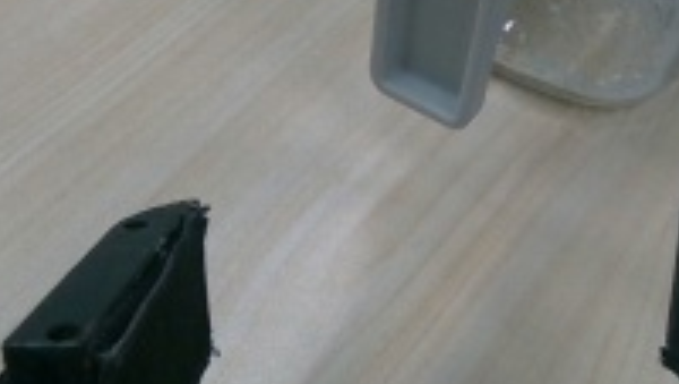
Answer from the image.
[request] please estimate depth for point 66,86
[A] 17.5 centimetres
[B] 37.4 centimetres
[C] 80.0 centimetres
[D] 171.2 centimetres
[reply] A
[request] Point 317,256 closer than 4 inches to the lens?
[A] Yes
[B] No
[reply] B
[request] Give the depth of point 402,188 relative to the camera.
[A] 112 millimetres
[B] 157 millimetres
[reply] B
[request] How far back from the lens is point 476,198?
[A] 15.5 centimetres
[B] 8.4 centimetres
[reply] A
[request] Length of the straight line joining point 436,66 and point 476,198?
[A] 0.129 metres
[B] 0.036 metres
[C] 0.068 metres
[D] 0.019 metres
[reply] B
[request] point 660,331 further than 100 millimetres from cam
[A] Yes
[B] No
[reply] A
